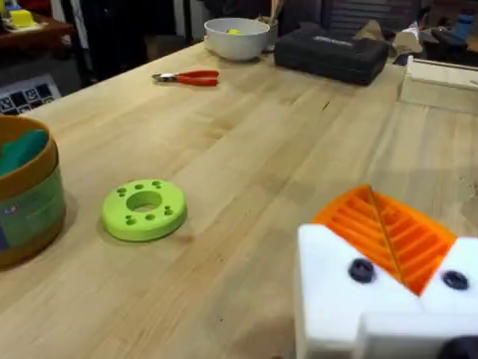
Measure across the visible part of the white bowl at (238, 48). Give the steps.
Real size ≈ 13.8 cm
Edges: (206, 39), (267, 39)
Size in the image = 267 - 206 = 61 px
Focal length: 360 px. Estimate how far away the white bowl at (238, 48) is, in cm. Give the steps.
Distance from the camera = focal length × real size / size in the image = 360 × 13.8 / 61 = 81.4 cm
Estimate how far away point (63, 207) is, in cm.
37.7
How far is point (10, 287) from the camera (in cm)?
32.4
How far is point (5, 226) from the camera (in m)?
0.313
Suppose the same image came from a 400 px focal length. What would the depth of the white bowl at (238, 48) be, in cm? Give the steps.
Distance from the camera = focal length × real size / size in the image = 400 × 13.8 / 61 = 90.5 cm
